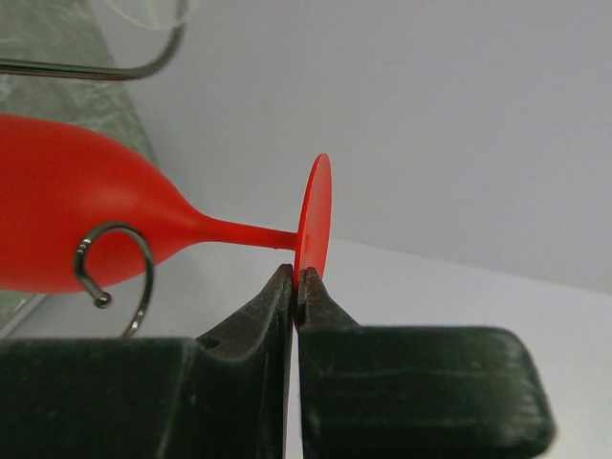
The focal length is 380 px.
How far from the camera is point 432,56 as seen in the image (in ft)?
1.146

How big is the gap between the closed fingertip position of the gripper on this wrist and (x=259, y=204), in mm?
422

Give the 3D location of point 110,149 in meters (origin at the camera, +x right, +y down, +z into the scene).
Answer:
(-0.086, -0.033, 0.157)

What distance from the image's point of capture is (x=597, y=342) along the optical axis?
1.338 ft

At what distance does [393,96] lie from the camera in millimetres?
388

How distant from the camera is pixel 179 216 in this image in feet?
0.527

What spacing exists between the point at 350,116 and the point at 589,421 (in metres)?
0.385

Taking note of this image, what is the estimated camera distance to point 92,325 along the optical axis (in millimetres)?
469

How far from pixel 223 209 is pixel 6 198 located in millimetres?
468

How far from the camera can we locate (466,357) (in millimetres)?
34

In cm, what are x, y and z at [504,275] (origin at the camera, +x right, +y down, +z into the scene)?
(24.4, 6.3, 47.8)

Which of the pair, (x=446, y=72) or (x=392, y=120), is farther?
(x=392, y=120)

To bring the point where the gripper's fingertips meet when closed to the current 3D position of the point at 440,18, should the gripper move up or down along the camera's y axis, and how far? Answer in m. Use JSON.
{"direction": "up", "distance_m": 0.200}

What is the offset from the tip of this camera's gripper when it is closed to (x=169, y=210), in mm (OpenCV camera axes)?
(-58, -24, 9)

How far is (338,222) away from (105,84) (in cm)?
35.7

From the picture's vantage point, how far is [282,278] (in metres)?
0.125

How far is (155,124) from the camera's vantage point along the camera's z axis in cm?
54.7

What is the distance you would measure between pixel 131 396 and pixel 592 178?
45.4 cm

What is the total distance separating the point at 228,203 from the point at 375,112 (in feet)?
0.931

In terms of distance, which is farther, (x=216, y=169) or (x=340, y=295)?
(x=216, y=169)

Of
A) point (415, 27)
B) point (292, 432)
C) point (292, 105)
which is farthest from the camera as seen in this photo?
point (292, 105)

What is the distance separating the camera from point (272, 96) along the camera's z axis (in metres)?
0.440

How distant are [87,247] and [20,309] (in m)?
0.410

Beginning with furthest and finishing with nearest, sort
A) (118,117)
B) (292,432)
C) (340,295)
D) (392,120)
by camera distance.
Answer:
1. (118,117)
2. (340,295)
3. (392,120)
4. (292,432)

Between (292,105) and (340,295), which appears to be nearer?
(292,105)

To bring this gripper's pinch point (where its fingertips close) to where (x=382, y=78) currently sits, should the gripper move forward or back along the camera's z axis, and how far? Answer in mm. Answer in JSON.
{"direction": "forward", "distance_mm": 230}

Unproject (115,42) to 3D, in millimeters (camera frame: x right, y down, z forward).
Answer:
(-251, -234, 472)
